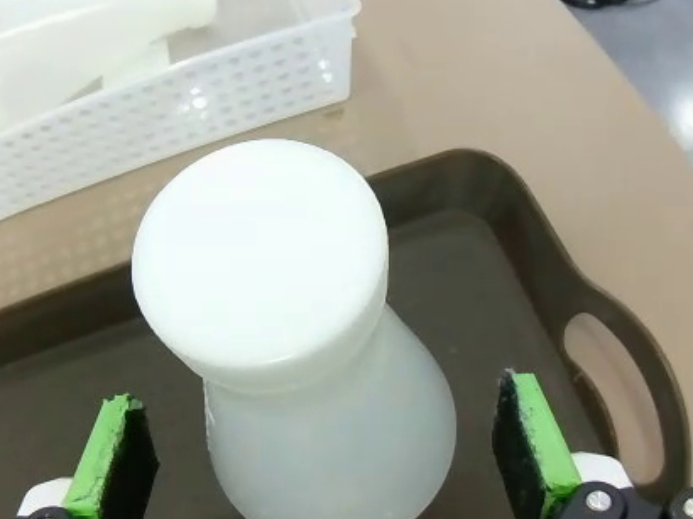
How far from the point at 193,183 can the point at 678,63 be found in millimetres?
1793

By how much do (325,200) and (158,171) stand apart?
0.261 meters

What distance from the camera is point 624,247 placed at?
30.4cm

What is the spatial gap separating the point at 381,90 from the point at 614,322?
20.0cm

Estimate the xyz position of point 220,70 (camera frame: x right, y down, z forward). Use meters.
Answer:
(-0.064, -0.097, 0.301)

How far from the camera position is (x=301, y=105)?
35.6 cm

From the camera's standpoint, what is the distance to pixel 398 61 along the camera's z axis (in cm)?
37.9

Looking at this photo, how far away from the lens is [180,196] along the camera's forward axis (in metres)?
0.123

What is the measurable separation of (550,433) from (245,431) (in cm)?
7.4

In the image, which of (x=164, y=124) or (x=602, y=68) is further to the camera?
(x=602, y=68)

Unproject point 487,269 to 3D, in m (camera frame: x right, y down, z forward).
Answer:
(0.071, 0.005, 0.304)

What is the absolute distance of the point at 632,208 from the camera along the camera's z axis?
315mm

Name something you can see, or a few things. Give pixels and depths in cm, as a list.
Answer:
- flask (296, 330): 10.7 cm

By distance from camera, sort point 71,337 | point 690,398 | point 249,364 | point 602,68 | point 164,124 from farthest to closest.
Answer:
1. point 602,68
2. point 164,124
3. point 71,337
4. point 690,398
5. point 249,364

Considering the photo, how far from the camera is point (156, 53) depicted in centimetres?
39.2

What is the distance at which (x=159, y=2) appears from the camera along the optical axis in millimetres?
362

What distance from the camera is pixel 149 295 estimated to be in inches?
4.46

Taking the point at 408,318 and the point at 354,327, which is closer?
the point at 354,327
